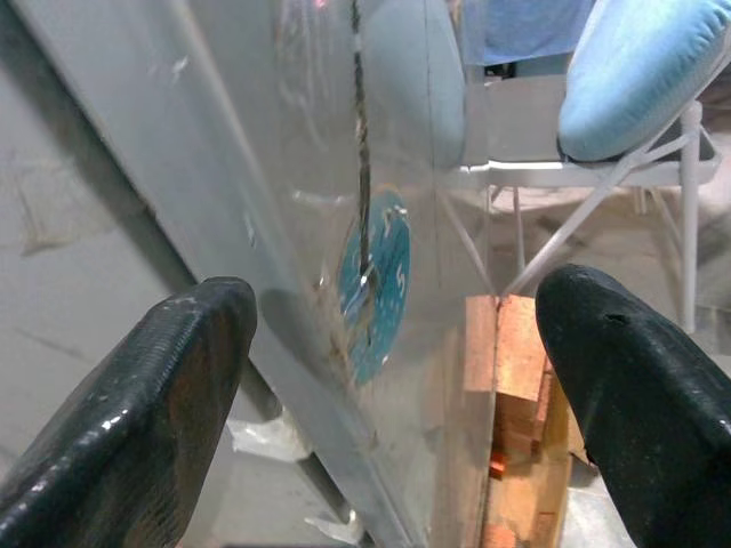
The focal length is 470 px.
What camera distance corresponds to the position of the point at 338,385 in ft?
0.47

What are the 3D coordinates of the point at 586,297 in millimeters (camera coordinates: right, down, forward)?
(40, 4, 85)

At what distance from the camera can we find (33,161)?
0.11 metres

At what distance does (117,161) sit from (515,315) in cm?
77.5

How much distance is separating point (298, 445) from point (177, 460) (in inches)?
5.23

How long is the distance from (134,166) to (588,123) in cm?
70.3

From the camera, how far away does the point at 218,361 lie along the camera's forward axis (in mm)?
80

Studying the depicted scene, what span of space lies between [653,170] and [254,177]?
2.614 feet

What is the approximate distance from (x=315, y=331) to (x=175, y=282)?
0.04 metres

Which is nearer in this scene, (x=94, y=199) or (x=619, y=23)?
(x=94, y=199)

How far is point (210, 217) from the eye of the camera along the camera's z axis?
108 millimetres

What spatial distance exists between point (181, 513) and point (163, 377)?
2.2cm

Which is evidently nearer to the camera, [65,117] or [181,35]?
[181,35]

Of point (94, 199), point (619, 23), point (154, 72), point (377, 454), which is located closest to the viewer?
point (154, 72)

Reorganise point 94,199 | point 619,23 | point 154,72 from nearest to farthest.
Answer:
point 154,72
point 94,199
point 619,23

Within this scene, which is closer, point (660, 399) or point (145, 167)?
point (660, 399)

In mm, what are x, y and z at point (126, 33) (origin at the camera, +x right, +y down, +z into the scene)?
(-45, -44, 84)

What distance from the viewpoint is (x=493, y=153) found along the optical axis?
79.8 centimetres

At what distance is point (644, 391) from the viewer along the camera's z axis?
6.7 centimetres

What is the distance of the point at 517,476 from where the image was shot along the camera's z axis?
0.81m

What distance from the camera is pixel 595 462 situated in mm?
78

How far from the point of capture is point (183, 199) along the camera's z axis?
0.11 meters

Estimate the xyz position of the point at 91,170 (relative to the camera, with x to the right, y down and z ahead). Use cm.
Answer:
(-6.7, -2.5, 11.1)
